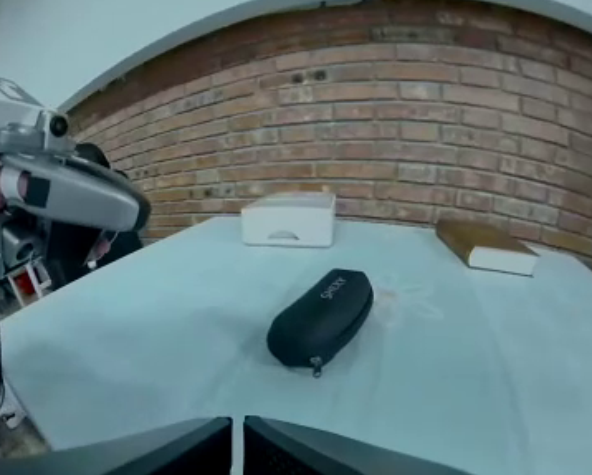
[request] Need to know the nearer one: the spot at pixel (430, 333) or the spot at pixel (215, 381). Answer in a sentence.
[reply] That's the spot at pixel (215, 381).
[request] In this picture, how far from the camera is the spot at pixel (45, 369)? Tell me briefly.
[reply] 0.175 m or so.
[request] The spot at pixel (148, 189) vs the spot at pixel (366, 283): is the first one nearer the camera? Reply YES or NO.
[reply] NO.
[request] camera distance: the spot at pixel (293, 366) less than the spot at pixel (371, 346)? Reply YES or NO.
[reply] YES.
